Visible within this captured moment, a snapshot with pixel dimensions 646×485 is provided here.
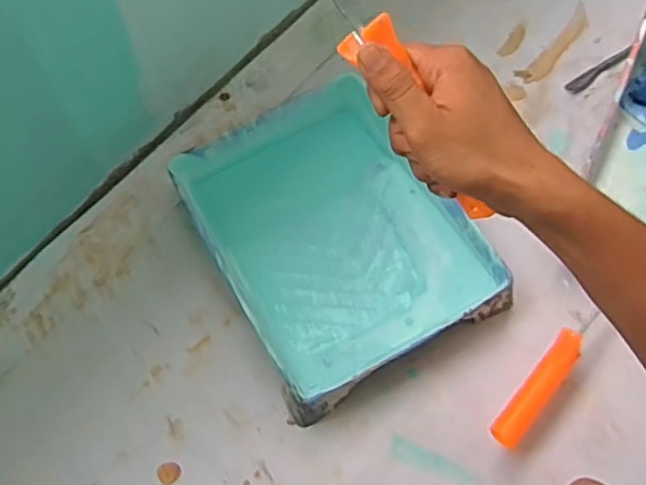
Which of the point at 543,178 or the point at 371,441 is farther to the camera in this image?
the point at 371,441

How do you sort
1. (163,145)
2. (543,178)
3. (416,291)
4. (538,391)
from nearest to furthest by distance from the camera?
(543,178) → (538,391) → (416,291) → (163,145)

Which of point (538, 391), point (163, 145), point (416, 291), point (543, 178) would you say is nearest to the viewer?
point (543, 178)

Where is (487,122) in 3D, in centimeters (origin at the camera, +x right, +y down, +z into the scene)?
(8.9, -6.5, 36.1)

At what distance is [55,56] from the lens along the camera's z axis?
66.1 cm

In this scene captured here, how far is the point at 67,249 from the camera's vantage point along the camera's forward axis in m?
0.811

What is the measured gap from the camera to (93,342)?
2.513ft

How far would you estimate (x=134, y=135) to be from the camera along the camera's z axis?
0.850 metres

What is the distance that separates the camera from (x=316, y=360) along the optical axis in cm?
71.5

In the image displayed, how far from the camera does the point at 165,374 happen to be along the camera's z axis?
748mm

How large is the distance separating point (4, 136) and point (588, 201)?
0.584 m

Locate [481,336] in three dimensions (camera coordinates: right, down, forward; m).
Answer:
(0.176, 0.105, 0.748)

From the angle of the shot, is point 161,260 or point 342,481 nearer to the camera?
point 342,481

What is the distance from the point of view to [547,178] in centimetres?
35.9

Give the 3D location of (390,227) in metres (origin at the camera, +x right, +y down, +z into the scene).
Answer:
(0.080, -0.018, 0.789)

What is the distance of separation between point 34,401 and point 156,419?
144mm

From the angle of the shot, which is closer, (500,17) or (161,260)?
(161,260)

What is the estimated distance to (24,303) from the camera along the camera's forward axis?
785 millimetres

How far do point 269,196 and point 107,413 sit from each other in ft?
1.008

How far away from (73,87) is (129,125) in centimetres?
12.9

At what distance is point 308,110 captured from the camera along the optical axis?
0.830 meters

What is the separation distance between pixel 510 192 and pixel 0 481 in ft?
2.047

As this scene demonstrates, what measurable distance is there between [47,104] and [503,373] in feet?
1.854
